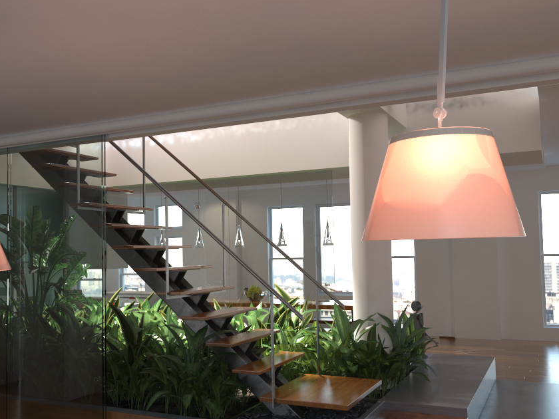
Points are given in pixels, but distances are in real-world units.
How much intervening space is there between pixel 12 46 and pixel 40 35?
0.21 meters

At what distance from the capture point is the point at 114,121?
3.90 metres

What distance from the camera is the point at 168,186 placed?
6797mm

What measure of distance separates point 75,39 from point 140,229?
7.84 feet

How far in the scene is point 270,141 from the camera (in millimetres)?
6116

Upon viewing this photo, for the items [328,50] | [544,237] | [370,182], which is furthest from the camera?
[544,237]

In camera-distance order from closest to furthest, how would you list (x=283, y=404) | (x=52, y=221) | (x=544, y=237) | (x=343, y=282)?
(x=283, y=404) → (x=52, y=221) → (x=544, y=237) → (x=343, y=282)

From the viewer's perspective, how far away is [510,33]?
2529 mm

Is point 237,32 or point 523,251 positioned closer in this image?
point 237,32

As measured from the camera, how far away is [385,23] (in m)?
2.38

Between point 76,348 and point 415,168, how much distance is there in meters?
3.43

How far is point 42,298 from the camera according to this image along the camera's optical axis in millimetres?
4212

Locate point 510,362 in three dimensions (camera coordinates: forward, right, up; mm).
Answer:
(7503, 2918, -1938)

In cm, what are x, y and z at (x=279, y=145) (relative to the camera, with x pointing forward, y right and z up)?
(607, 0, 65)

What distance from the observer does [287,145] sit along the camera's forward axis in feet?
19.8

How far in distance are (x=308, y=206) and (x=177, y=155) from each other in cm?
164

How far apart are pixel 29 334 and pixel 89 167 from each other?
51.8 inches

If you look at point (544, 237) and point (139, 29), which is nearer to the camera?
point (139, 29)

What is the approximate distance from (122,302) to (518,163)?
4626mm

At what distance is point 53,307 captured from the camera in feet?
13.7

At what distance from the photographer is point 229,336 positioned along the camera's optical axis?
4169mm

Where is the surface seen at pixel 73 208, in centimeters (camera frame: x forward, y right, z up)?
(413, -146, 1)

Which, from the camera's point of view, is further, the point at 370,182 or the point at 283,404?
the point at 370,182
